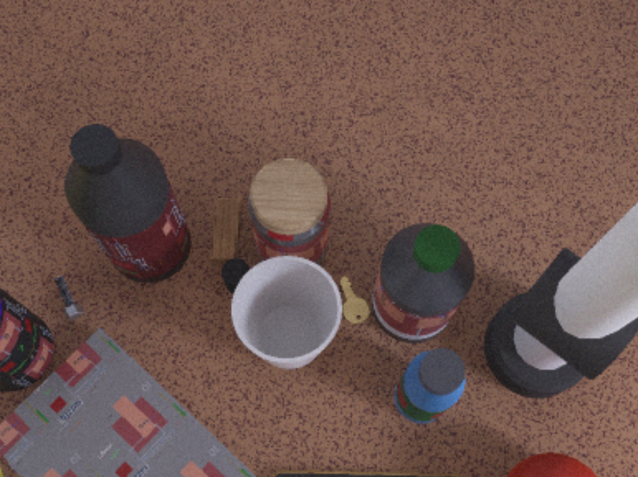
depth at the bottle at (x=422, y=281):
0.533 metres
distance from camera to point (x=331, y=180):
0.691 metres
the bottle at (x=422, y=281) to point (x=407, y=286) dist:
0.013 metres
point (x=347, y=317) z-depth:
0.644 metres
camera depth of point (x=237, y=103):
0.717 metres
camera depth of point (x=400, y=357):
0.636 metres
